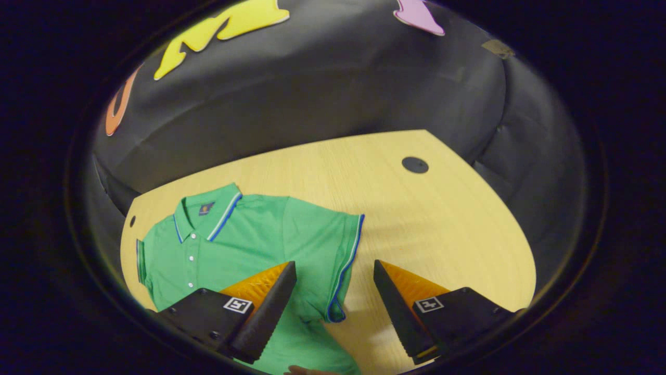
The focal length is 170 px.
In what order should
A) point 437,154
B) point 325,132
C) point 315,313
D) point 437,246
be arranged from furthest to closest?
point 325,132
point 437,154
point 437,246
point 315,313

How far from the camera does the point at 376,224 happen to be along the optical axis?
8.30 inches

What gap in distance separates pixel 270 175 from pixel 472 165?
806 millimetres

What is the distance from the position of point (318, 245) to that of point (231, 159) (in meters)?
0.33

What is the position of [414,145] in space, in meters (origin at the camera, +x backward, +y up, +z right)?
(-0.337, 0.120, 0.183)

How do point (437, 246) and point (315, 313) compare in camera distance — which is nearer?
point (315, 313)

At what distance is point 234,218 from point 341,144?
0.27 m

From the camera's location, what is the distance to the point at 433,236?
186mm

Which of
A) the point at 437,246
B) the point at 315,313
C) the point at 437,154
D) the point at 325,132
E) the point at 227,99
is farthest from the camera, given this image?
the point at 325,132

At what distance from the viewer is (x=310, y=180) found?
11.07 inches

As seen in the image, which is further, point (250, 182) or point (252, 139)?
point (252, 139)

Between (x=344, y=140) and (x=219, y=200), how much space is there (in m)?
0.30

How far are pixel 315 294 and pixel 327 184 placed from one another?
0.605ft

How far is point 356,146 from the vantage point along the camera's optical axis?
0.34m

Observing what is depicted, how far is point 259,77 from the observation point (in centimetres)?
21.9

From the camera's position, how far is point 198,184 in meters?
0.30

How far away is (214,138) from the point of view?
0.29 meters

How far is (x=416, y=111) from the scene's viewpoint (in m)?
0.34

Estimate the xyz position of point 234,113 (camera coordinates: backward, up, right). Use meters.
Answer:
(-0.265, 0.186, -0.206)

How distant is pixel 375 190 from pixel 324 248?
12.5cm

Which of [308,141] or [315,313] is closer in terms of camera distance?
[315,313]

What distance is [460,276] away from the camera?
0.14 metres

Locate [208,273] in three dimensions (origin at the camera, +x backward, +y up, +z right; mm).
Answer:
(-156, -129, -176)
